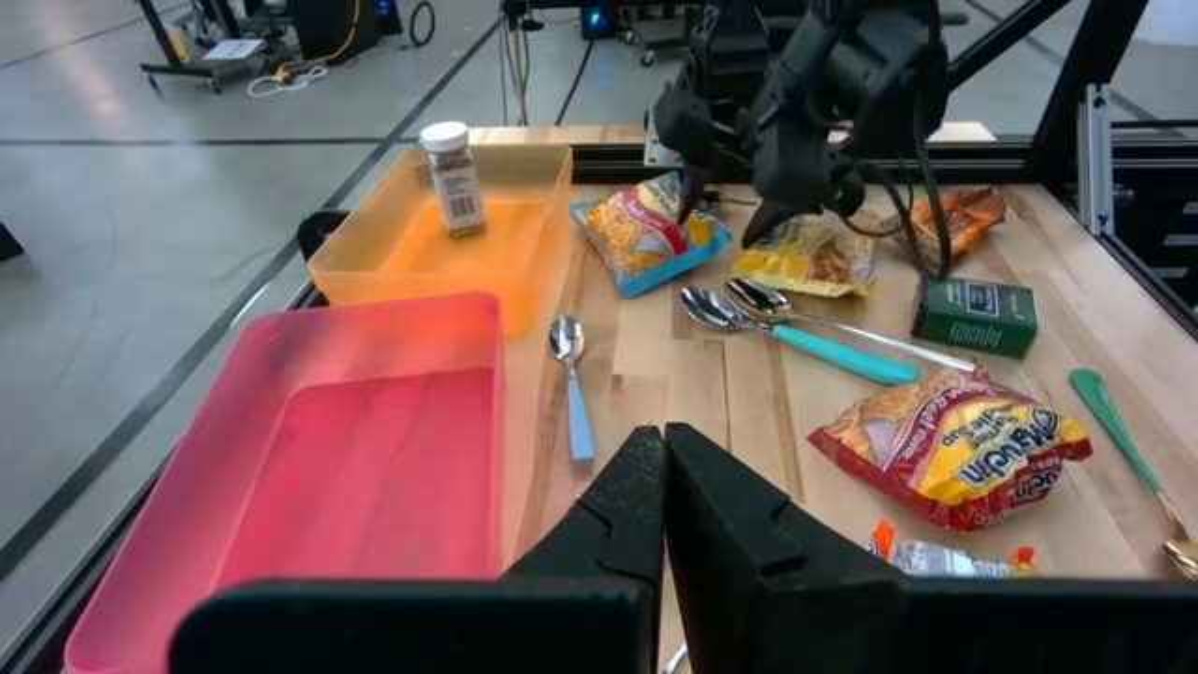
To put the yellow snack bag near (809,259) dead centre, is aiming the camera a bit more to the right the correct fix? yes
Which half of the picture (right or left) would you mask so that the part of the pink bin near (330,480) stays visible? right
Is the horizontal gap from the light blue handle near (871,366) to the left edge bigger than half the image width? yes
